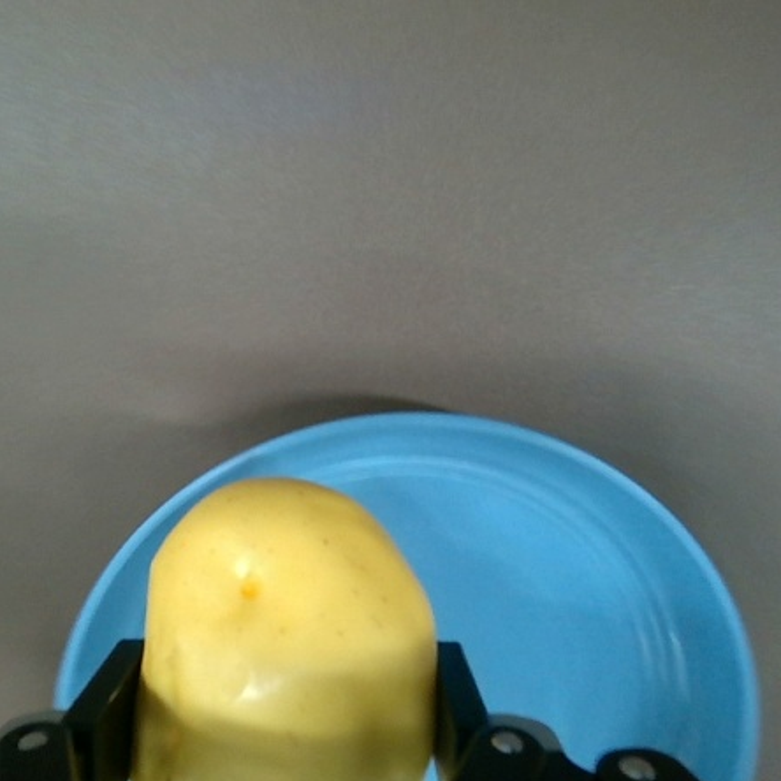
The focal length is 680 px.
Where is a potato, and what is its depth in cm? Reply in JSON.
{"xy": [285, 716], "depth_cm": 12.5}
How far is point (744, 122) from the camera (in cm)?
18.3
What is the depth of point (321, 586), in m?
0.133
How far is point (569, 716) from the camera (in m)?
0.211
